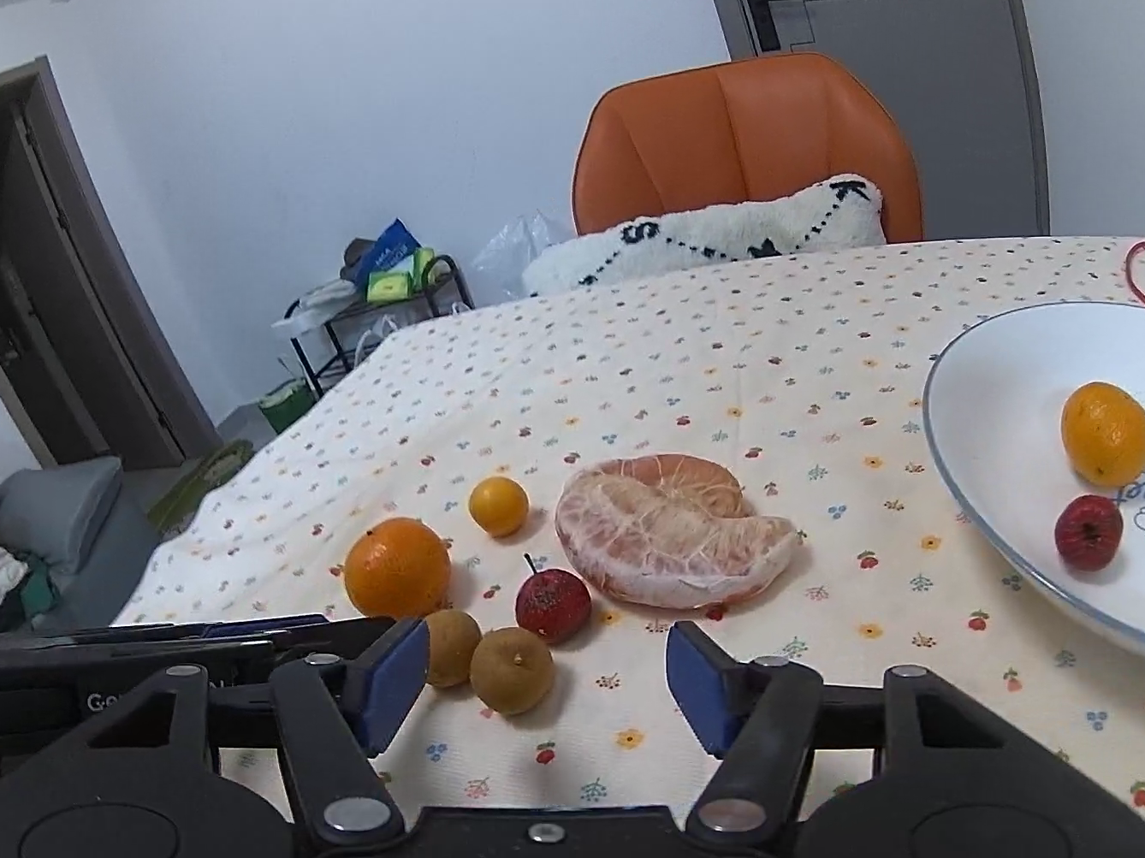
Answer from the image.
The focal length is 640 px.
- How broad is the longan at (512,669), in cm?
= 2.7
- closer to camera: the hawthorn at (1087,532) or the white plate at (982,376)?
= hawthorn
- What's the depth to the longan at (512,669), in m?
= 0.187
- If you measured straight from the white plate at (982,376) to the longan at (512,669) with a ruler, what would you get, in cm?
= 21.1
